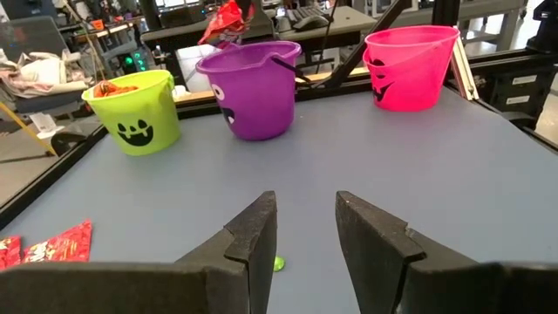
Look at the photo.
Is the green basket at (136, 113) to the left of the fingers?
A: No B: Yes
B
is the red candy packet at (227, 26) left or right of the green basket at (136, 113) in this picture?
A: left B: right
B
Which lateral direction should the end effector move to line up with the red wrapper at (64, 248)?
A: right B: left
B
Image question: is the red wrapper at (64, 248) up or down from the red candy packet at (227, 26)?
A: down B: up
A
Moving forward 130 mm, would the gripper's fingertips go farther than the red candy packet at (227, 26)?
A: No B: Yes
A
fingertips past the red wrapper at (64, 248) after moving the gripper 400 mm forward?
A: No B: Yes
B
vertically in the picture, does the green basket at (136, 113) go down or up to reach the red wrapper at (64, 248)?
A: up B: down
B
